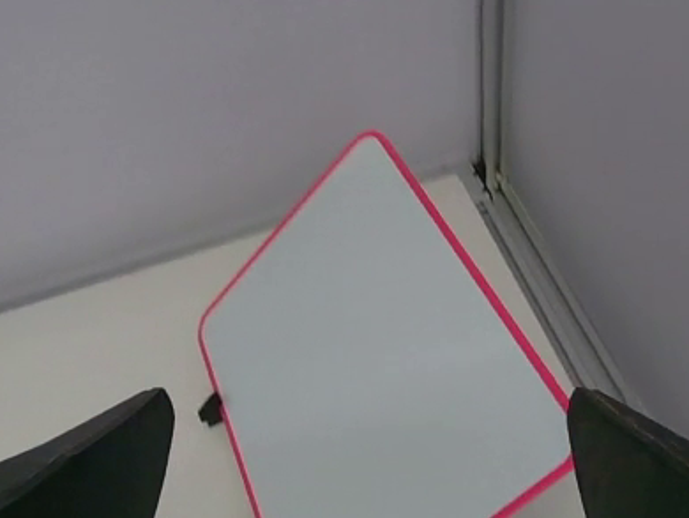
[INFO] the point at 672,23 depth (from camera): 452 mm
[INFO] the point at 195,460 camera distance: 641 mm
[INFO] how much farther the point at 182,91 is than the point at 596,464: 573 mm
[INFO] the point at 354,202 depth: 593 mm
